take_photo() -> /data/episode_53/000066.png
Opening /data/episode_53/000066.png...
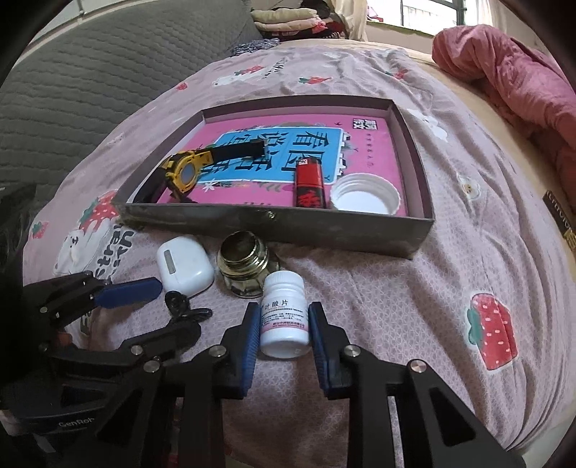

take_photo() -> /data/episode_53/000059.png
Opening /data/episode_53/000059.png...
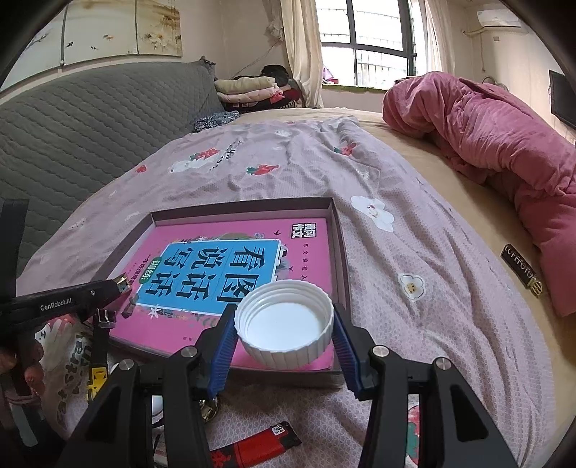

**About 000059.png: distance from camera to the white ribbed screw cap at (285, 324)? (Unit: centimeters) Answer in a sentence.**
The white ribbed screw cap at (285, 324) sits about 11.1 centimetres away.

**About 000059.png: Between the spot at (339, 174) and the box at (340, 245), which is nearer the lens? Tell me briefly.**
The box at (340, 245) is in front.

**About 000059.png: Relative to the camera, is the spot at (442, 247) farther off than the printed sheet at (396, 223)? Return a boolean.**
False

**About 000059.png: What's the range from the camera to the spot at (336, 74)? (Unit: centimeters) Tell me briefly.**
It's 244.7 centimetres away.

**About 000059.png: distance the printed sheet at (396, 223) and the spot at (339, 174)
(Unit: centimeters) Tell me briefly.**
Close to 17.9 centimetres.

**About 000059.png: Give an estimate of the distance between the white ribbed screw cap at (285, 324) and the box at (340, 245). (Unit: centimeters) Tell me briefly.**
13.0 centimetres

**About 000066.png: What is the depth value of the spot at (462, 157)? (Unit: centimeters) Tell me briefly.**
Depth: 19.3 centimetres.

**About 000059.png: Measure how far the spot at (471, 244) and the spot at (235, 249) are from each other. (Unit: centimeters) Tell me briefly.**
Somewhere around 33.2 centimetres.

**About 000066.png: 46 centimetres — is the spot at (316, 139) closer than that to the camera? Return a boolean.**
True

